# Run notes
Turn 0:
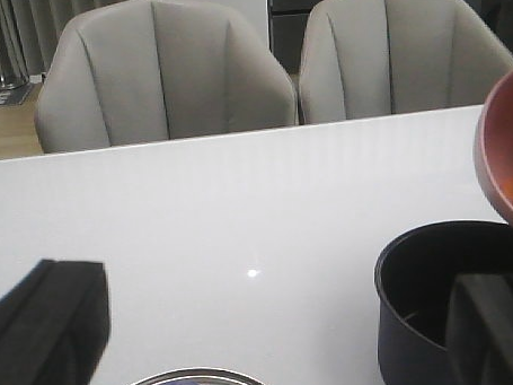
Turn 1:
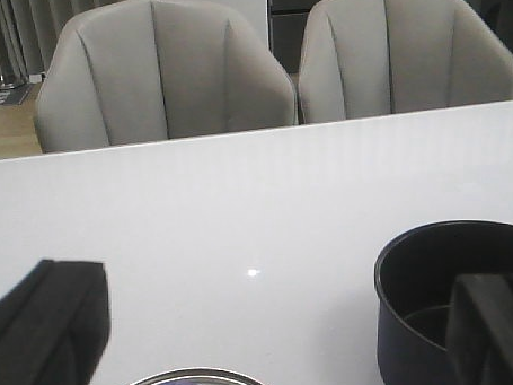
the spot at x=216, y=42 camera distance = 1106mm
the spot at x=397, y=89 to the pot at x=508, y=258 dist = 819mm
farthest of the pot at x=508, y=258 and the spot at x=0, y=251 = the spot at x=0, y=251
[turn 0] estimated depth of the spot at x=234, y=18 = 1119mm
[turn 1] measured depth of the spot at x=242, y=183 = 741mm
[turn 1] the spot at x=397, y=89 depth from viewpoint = 1219mm
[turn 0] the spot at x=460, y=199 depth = 678mm
